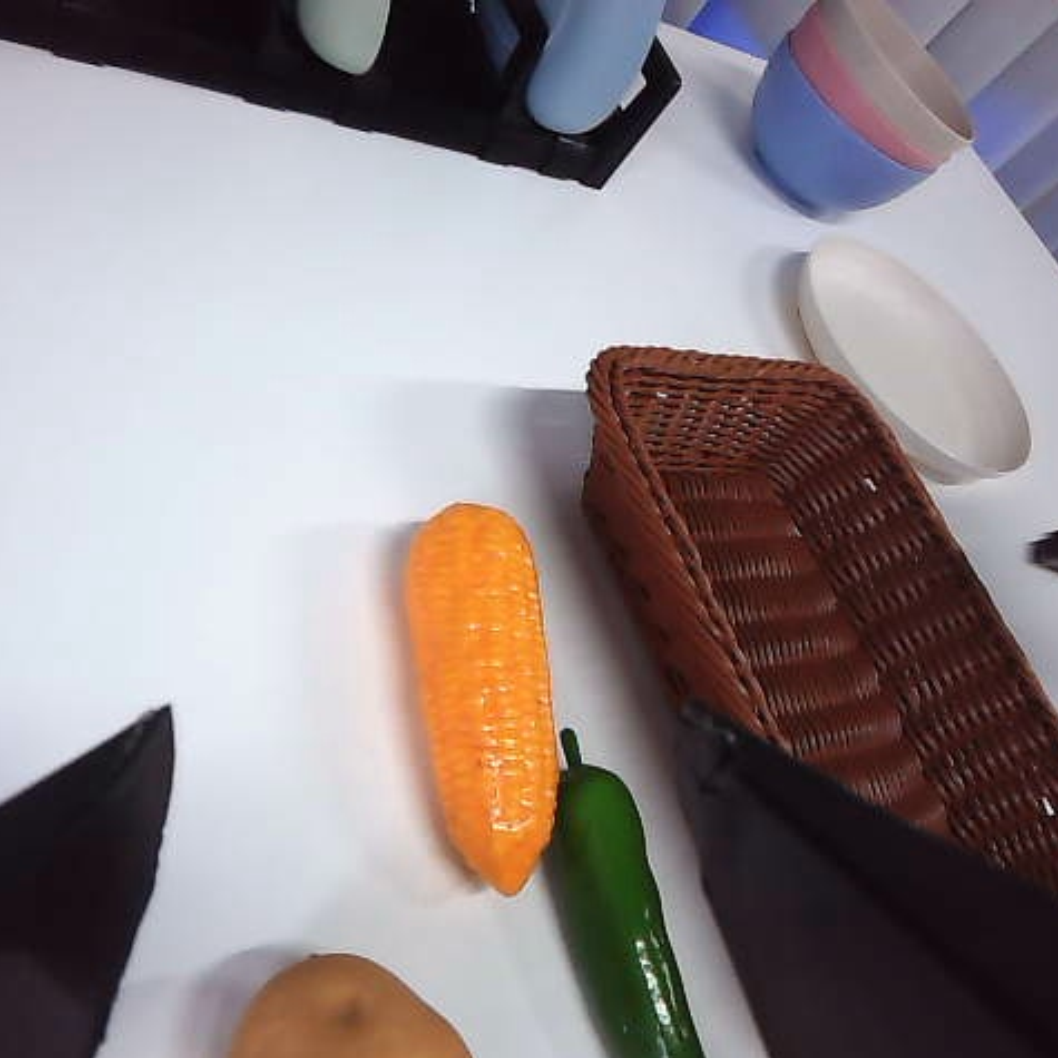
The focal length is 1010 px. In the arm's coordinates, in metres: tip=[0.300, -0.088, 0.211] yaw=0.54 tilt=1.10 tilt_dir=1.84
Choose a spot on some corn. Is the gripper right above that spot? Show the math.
Corn: at (484, 689)
Going straight down, the gripper lands at: (101, 1040)
Error right in the picture ≈ 0.089 m
Error up in the picture ≈ 0.100 m
Picture right, in the arm's axes = (cos(yaw), sin(yaw)) = (cos(0.54), sin(0.54)) = (0.858, 0.514)
Picture up, in the arm's axes = (-sin(yaw), cos(yaw)) = (-0.514, 0.858)
Move = error right × picture right + error up × picture up = 0.089 × (0.858, 0.514) + 0.100 × (-0.514, 0.858) = (0.025, 0.132) m
New position = tip + move = (0.300, -0.088) + (0.025, 0.132) = (0.325, 0.044) m
Distance to move = √(0.025² + 0.132²) = 0.134 m
Lined up (within 0.02 m)? 0.134 ≥ 0.02, so no
